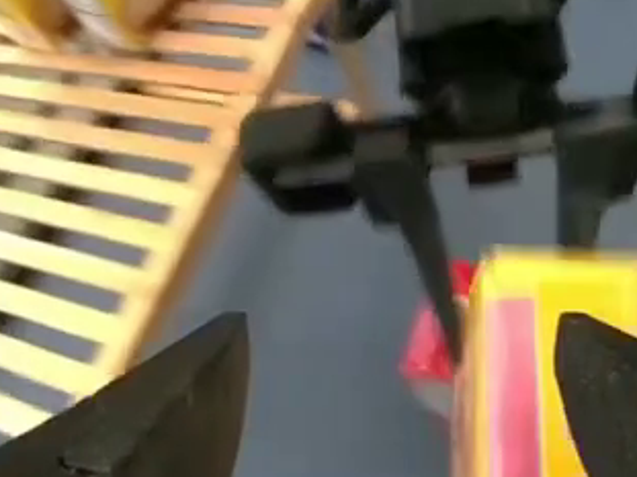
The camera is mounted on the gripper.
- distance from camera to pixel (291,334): 49 centimeters
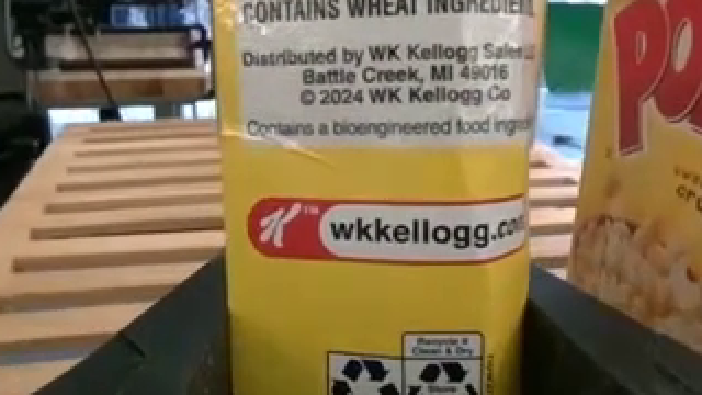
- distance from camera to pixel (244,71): 7 centimeters
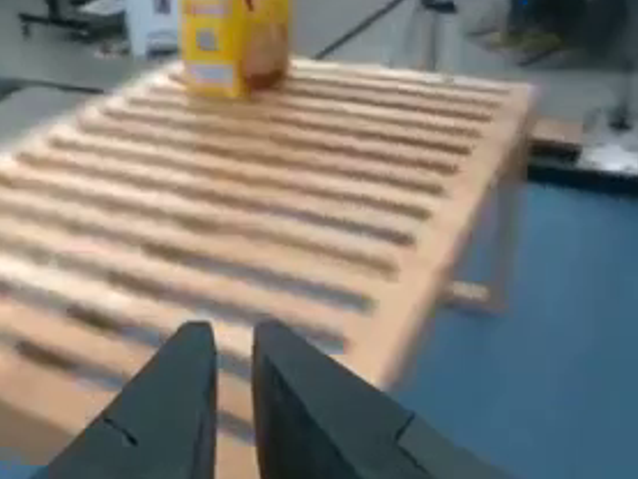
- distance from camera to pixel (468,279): 62 centimeters
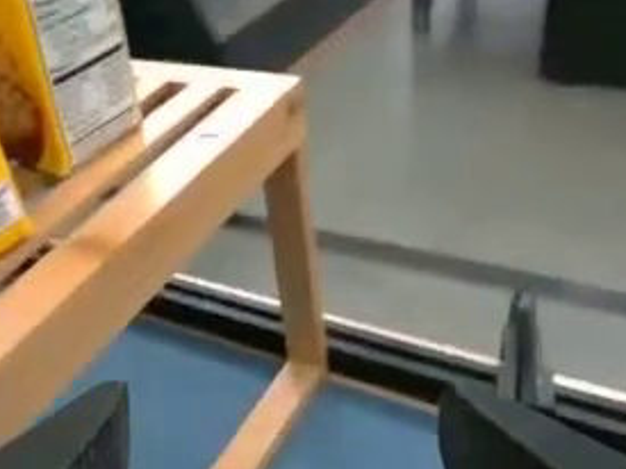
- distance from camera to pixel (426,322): 162 centimeters
